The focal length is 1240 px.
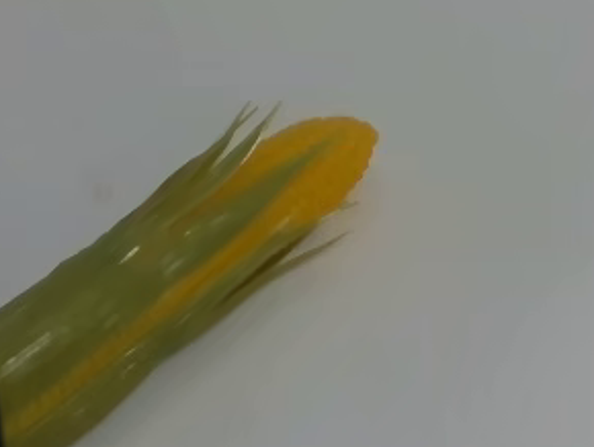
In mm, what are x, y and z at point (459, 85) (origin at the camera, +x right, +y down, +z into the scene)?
(69, -59, 523)

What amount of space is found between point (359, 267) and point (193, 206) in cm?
7.2

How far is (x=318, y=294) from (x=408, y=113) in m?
0.096

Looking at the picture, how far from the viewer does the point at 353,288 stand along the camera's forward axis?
1.522ft

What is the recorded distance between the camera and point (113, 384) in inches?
16.57

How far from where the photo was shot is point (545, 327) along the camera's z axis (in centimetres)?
44.9

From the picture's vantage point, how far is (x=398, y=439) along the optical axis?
0.426 m

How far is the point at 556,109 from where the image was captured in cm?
51.1

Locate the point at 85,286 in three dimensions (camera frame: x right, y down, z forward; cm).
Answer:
(-6.9, 2.0, 42.2)

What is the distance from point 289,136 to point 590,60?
150 millimetres

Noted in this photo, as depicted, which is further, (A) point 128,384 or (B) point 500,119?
(B) point 500,119

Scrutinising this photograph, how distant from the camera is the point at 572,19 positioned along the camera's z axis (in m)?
0.543

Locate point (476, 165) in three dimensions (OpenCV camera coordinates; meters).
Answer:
(0.072, -0.023, 0.496)

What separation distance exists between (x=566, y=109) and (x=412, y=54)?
0.235ft

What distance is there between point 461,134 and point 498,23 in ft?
0.222

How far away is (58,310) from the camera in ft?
1.369

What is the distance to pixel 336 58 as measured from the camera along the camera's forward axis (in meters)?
0.536

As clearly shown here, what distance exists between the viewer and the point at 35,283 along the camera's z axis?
438 millimetres

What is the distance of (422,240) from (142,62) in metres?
0.151

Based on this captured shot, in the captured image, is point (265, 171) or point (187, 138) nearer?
point (265, 171)
